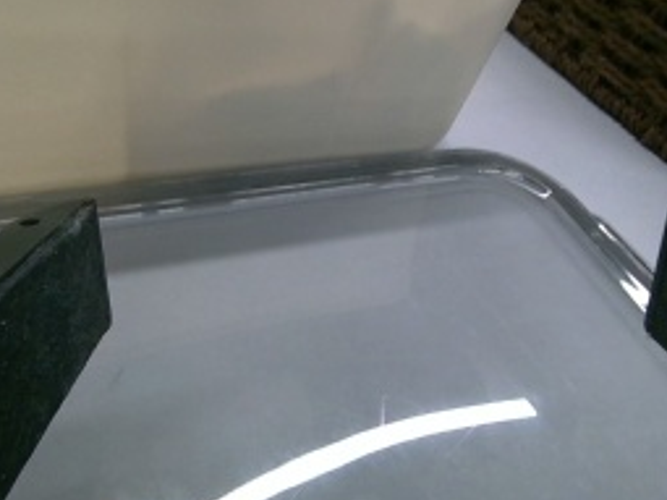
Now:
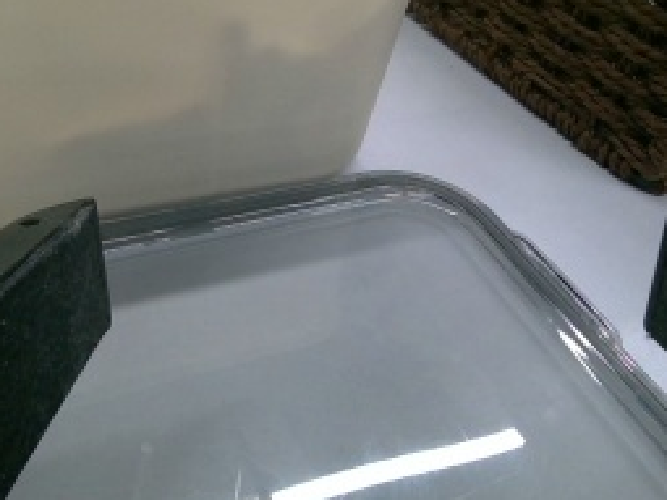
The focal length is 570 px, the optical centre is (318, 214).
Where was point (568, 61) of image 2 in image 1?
[641, 60]
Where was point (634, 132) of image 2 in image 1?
out of view
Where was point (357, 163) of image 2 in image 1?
[447, 140]
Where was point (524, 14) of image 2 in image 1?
[599, 11]
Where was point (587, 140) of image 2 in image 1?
[652, 135]
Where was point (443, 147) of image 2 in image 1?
[519, 132]
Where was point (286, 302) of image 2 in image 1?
[397, 260]
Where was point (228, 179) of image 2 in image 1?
[340, 145]
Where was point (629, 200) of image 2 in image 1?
out of view
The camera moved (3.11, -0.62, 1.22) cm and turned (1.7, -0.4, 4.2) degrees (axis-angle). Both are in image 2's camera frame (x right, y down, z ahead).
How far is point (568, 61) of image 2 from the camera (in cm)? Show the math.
Match in image 1: (641, 60)
Lens distortion: small
Corrected for the turn = (641, 60) rotated by (-1.7, 0.4, -4.2) degrees = (632, 54)
Parallax in x = 632 - 568 = 64 px
Pixels from centre = 632 - 318 = 314 px
Depth = (focal length * move right - pixels from centre * move ahead) / parallax = (570 * 3.11 - 314 * 1.22) / 64 = (1772.7 - 383.08) / 64 = 1389.62 / 64 = 21.7 cm
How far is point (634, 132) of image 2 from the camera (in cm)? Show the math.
Match in image 1: out of view, so can't triangulate
Depth: about 19.7 cm
